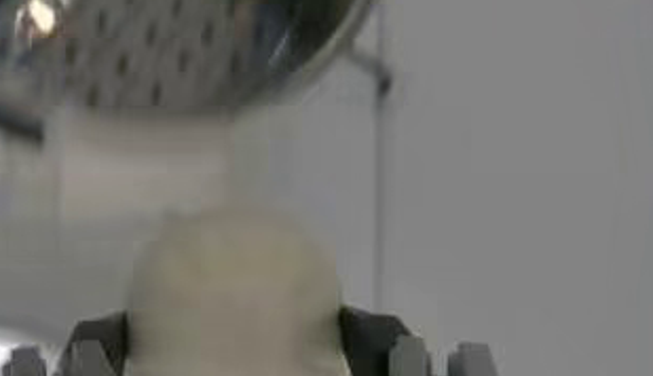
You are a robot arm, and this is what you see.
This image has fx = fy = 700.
Q: Estimate the distance from the camera to the spot at pixel (75, 214). [cm]
A: approx. 27.6 centimetres
Q: please estimate depth for the spot at pixel (271, 125)
[cm]
A: approx. 57.3 centimetres
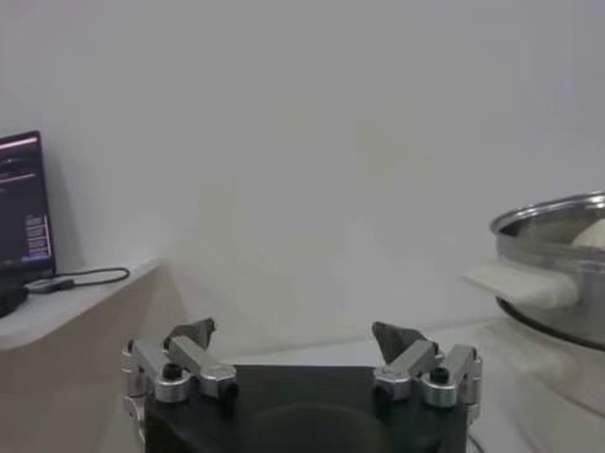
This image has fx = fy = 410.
Q: Estimate the distance from the camera to the spot at pixel (531, 308). [cm]
A: approx. 34.4 centimetres
Q: please estimate depth for the spot at pixel (537, 101)
[cm]
A: approx. 66.3 centimetres
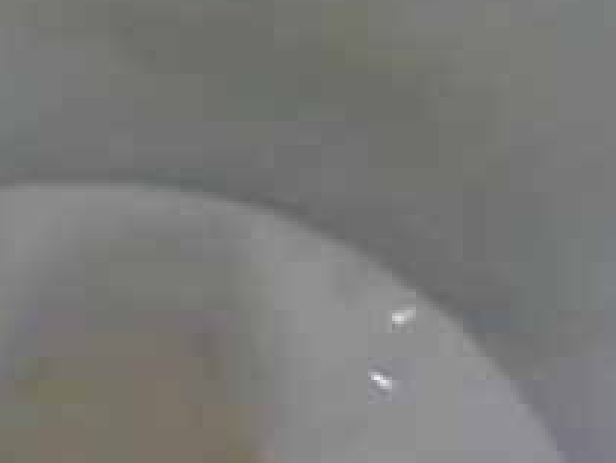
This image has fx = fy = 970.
Q: Estimate the distance from the camera to the spot at pixel (63, 63). [cm]
A: approx. 25.2 centimetres
Q: please estimate depth for the spot at pixel (470, 381)
[cm]
A: approx. 27.8 centimetres
